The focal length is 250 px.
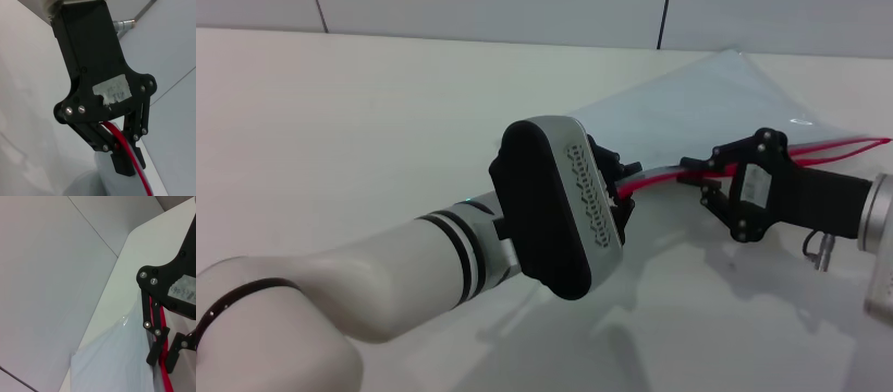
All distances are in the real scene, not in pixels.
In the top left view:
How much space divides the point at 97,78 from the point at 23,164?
12.7 centimetres

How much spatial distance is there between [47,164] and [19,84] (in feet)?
0.343

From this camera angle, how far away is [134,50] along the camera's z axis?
59.4 cm

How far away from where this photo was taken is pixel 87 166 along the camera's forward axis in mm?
283

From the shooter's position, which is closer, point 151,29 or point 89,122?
point 89,122

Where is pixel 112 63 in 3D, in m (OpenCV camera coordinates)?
(0.008, -0.020, 0.140)

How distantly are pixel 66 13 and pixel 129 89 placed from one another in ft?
0.178

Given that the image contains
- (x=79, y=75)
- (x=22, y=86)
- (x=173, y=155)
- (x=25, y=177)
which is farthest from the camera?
(x=173, y=155)

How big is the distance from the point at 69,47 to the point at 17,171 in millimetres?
129

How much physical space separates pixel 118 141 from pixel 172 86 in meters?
0.372

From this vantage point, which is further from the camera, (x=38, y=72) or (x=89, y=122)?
(x=38, y=72)

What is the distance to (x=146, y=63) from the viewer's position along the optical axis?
55.4 cm

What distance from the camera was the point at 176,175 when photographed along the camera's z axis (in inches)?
17.13

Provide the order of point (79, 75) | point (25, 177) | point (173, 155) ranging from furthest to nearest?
point (173, 155)
point (25, 177)
point (79, 75)

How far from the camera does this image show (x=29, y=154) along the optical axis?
232 millimetres

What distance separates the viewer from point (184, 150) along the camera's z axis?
1.438 feet

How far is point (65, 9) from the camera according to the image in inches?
5.04

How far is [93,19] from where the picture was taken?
13.5 centimetres

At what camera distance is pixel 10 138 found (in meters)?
0.229

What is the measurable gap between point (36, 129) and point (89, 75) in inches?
5.86

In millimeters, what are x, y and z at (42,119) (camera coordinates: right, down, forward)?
(-63, 24, 280)

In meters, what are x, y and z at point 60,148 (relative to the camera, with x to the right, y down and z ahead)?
(-0.041, 0.055, 0.270)

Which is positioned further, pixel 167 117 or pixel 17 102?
pixel 167 117
